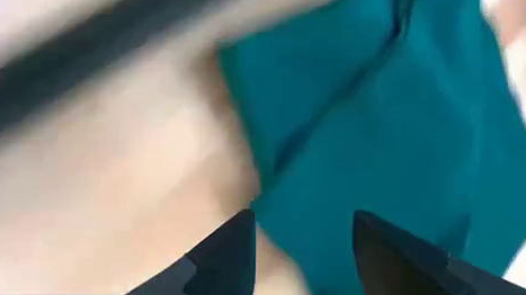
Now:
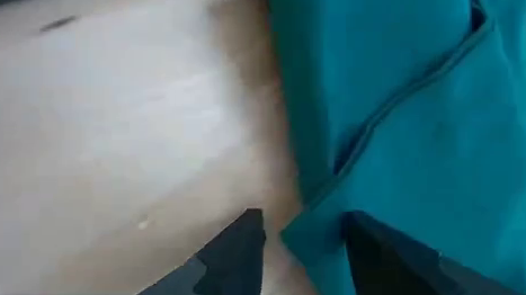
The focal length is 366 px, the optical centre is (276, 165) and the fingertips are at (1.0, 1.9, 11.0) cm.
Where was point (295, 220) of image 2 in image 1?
[256, 198]
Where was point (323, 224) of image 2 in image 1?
[280, 200]
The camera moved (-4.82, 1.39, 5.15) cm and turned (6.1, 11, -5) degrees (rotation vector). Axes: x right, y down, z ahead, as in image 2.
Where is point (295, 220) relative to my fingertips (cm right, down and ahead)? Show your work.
Match in image 1: (256, 198)
Lens distortion: small
Corrected for the turn = (256, 198) rotated by (-6.1, -11, 5) degrees = (178, 234)
Shift in x = 178 - 295 = -117 px
Pixels from centre = 178 - 276 = -98 px
Depth = (focal length · move right - pixels from centre · move ahead) / shift = (366 · (-4.82) - (-98) · 5.15) / (-117) = (-1764.12 - (-504.7)) / (-117) = -1259.42 / (-117) = 10.8 cm
Right of the camera = (x - centre x) · depth / focal length = (295 - 276) · 10.8 / 366 = 0.6 cm
Down from the camera = (y - centre y) · depth / focal length = (220 - 165) · 10.8 / 366 = 1.6 cm
Offset = (right, down, depth) - fingertips = (0.6, 1.6, 10.8) - (1.0, 1.9, 11.0) = (-0.4, -0.3, -0.2) cm
Between the fingers? yes
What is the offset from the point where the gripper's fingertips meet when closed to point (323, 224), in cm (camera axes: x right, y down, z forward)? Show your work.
Match in image 1: (280, 200)
Lens distortion: small
Corrected for the turn = (280, 200) rotated by (-6.1, -11, 5) degrees = (204, 238)
Shift in x = 204 - 323 = -119 px
Pixels from centre = 204 - 276 = -72 px
Depth = (focal length · move right - pixels from centre · move ahead) / shift = (366 · (-4.82) - (-72) · 5.15) / (-119) = (-1764.12 - (-370.8)) / (-119) = -1393.32 / (-119) = 11.7 cm
Right of the camera = (x - centre x) · depth / focal length = (323 - 276) · 11.7 / 366 = 1.5 cm
Down from the camera = (y - centre y) · depth / focal length = (224 - 165) · 11.7 / 366 = 1.9 cm
Offset = (right, down, depth) - fingertips = (1.5, 1.9, 11.7) - (1.0, 1.9, 11.0) = (0.5, 0.0, 0.7) cm
Between the fingers? maybe
